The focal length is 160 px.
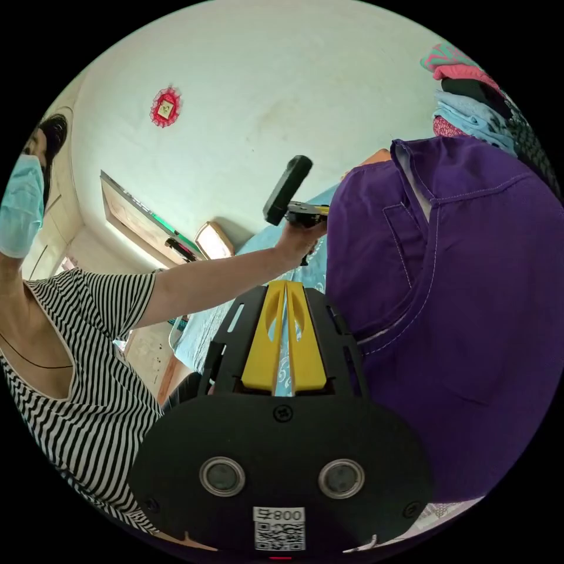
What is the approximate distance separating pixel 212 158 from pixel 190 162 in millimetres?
189

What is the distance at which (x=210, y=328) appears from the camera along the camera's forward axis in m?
0.941

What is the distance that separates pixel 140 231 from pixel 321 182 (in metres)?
2.173

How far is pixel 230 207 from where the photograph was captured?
3.566ft

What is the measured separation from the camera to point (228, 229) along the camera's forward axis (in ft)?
4.168

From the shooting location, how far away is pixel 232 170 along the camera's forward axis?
846mm

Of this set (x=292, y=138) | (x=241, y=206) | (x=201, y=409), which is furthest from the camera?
(x=241, y=206)

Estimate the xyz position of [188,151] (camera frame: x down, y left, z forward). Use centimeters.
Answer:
(-87.3, 61.9, 74.7)

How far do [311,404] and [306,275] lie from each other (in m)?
0.518

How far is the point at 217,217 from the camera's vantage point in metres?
1.178

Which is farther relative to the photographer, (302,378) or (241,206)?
(241,206)

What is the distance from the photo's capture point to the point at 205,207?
3.672 feet

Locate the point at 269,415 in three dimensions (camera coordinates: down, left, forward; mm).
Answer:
(42, 4, 43)

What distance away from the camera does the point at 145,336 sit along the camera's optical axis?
2.368 meters

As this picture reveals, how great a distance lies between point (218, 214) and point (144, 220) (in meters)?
0.969

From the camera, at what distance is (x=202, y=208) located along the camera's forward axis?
3.713ft

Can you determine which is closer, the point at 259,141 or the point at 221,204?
the point at 259,141

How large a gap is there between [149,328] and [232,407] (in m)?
3.581

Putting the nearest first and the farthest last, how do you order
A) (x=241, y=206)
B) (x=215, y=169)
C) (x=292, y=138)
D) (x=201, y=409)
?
1. (x=201, y=409)
2. (x=292, y=138)
3. (x=215, y=169)
4. (x=241, y=206)

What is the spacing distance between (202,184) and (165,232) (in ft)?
2.555

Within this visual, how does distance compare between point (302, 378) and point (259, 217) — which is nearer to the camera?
point (302, 378)

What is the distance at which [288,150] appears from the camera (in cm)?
70.0

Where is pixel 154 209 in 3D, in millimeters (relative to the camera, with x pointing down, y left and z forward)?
(-736, 1239, 1192)
